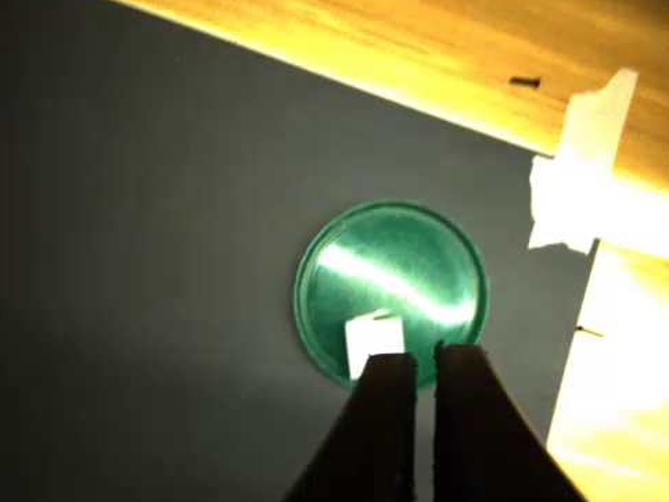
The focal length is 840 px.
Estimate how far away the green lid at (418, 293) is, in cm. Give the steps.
Real size ≈ 7.5 cm
Opposite edges: (294, 291), (488, 295)
Size in the image = sqrt((488 - 294)^2 + (295 - 291)^2) = 194 px
Depth = focal length * real size / size in the image = 840 * 7.5 / 194 = 32.5 cm
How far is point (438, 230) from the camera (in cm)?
32.8
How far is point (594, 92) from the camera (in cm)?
35.2
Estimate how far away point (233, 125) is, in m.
0.325
